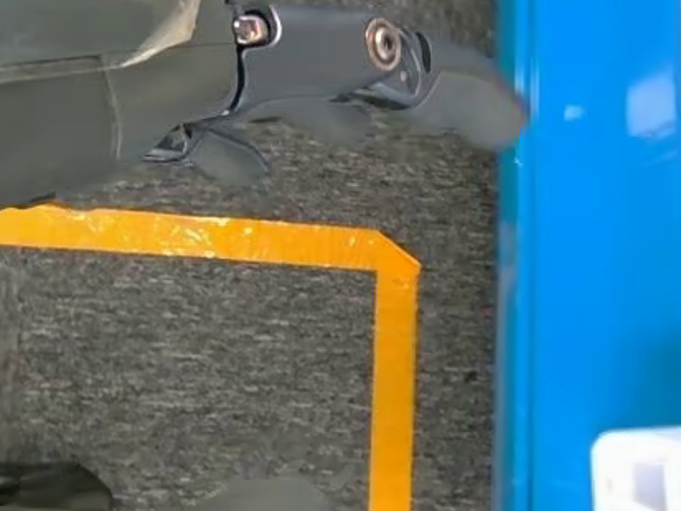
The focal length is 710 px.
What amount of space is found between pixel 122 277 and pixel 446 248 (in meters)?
0.23

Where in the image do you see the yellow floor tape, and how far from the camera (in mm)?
(193, 246), 506 mm

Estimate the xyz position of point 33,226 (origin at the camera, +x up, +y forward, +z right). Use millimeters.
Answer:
(19, 489, -209)

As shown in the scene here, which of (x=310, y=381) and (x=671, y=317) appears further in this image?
(x=310, y=381)

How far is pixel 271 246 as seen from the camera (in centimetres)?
51.4

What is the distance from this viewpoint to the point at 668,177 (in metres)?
0.37

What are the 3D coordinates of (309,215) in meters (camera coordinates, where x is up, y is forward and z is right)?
(0.029, 0.522, -0.023)

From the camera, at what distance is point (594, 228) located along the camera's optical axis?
1.212 ft

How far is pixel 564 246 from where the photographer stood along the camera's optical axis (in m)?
0.37

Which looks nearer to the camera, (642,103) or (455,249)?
(642,103)

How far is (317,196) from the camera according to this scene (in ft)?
1.72

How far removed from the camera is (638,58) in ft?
1.26

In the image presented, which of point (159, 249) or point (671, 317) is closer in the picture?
point (671, 317)

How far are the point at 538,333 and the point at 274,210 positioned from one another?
0.749ft

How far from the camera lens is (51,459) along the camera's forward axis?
0.47 meters

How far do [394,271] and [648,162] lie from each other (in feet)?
0.67

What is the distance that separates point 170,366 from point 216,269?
2.96 inches

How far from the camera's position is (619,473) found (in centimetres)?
31.4
